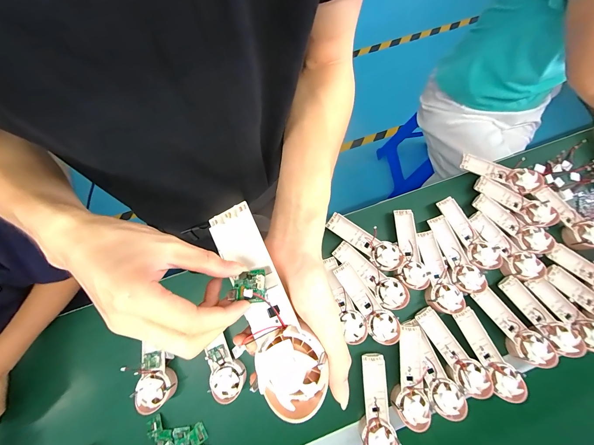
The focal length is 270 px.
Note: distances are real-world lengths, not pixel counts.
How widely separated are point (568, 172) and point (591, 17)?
36.4 centimetres

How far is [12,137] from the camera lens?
27.4 cm

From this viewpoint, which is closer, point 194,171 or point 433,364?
point 194,171

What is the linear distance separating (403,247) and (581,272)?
15.35 inches

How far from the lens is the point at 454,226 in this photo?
23.92 inches

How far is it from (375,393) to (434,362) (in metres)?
0.14

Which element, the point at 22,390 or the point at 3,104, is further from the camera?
the point at 22,390

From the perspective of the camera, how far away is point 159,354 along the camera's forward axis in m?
0.51

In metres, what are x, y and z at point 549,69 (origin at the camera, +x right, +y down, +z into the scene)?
(0.645, -0.391, 0.678)

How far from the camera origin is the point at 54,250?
19.8 cm

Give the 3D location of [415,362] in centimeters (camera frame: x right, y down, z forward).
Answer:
(23.6, 28.0, 53.1)

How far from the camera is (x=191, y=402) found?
1.769 feet

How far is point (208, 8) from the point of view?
16.4cm

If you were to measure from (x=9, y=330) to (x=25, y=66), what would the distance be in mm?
587

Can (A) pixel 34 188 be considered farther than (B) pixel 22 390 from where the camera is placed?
No

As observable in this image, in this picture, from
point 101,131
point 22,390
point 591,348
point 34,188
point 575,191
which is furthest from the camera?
point 575,191

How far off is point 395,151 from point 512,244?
0.89m

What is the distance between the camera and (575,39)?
1.611ft

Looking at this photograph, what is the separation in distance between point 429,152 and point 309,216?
0.90m

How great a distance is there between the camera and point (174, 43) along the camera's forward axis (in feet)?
0.57

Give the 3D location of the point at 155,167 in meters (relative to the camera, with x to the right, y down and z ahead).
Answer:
(-0.135, -0.052, 0.254)

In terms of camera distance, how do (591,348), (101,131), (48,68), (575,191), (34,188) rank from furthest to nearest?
(575,191), (591,348), (34,188), (101,131), (48,68)

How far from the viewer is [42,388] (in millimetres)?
589
